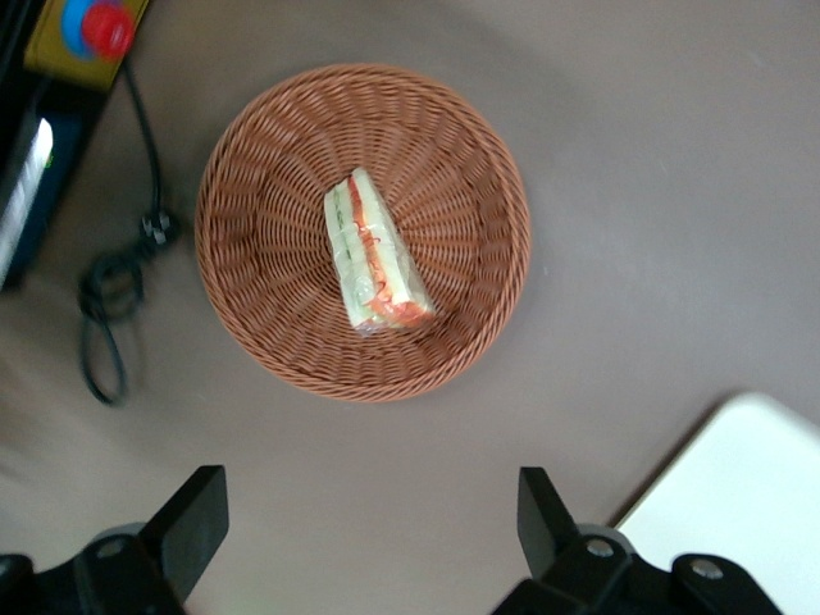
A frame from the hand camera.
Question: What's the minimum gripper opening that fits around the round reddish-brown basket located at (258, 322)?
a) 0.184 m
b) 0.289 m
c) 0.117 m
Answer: b)

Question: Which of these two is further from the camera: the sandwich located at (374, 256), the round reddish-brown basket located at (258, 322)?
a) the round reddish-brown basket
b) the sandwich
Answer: a)

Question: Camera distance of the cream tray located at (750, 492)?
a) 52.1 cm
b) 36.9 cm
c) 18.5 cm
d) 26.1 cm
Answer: a)

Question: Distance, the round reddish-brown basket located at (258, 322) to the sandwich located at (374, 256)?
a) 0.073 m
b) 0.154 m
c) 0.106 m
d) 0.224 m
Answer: b)

